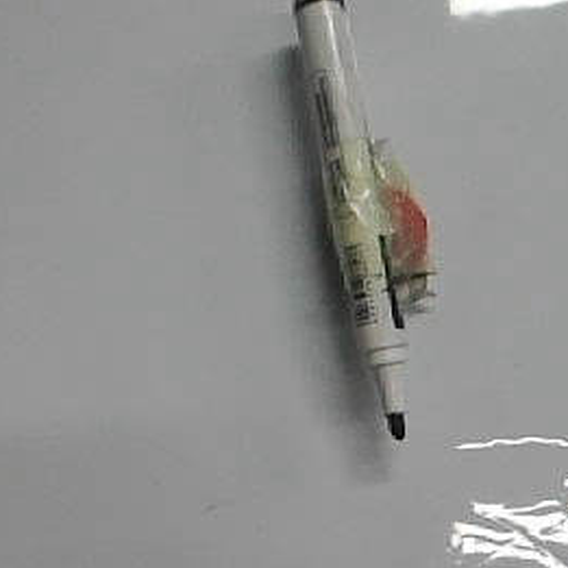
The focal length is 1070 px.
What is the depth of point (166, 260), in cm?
33.2
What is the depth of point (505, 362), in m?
0.327
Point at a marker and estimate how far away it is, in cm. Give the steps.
Location: (362, 227)
Edge pixels: (328, 213), (383, 202)
Size in the image = sqrt((383 - 328)^2 + (213 - 202)^2) = 56 px
True size ≈ 1.6 cm
Distance = focal length * true size / size in the image = 1070 * 1.6 / 56 = 30.6 cm
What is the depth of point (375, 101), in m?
0.334
